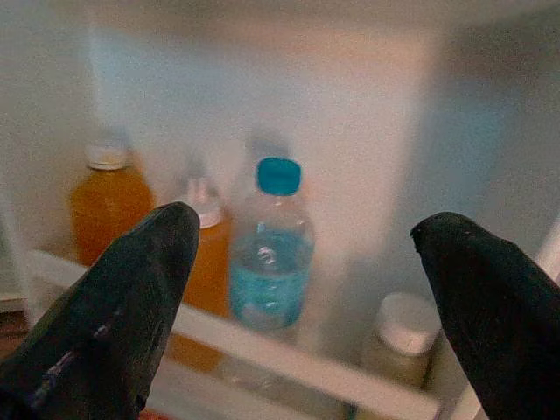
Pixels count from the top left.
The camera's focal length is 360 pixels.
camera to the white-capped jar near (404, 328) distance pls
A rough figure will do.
About 207 mm

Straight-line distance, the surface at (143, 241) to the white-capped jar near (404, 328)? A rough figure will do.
About 181 mm

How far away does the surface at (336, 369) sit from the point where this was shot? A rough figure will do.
About 204 mm

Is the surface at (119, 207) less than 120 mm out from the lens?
No

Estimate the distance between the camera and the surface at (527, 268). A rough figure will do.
About 67 mm

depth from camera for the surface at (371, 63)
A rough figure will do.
About 216 mm

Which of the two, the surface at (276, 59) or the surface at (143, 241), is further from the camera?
The surface at (276, 59)

